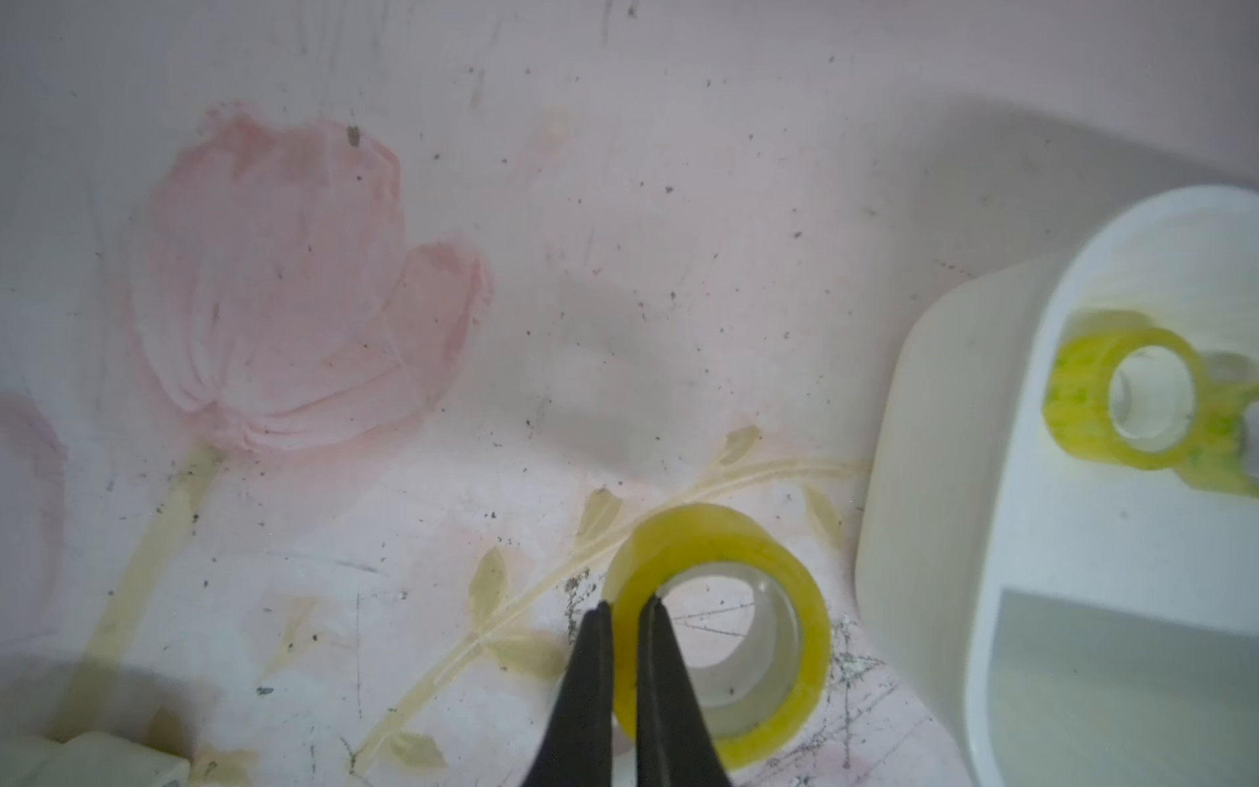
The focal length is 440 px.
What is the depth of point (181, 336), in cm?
14.5
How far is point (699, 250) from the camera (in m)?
0.161
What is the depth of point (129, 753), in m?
0.135
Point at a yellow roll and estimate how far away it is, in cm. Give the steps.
Position in the image: (1099, 383)
Edges: (1121, 464), (1125, 332)
Apparent span = √((1125 − 1121)² + (464 − 332)²) = 132 px
Actual span ≈ 4.5 cm
Depth = focal length × actual span ÷ apparent span = 440 × 4.5 ÷ 132 = 15.0 cm
